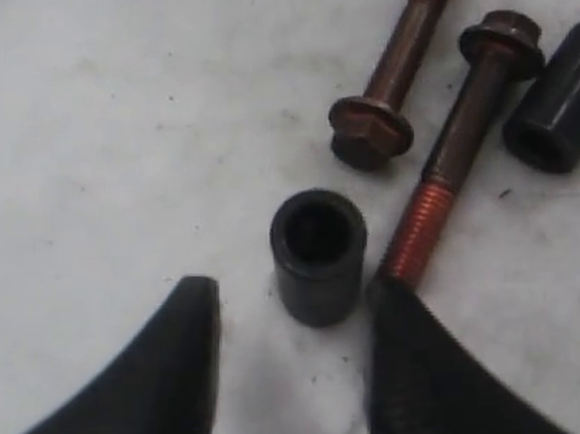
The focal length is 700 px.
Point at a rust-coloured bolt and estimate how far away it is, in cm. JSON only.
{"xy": [501, 50], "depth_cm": 16.9}
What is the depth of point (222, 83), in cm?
18.3
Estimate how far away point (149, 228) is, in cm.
16.6
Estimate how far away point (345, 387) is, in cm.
14.6
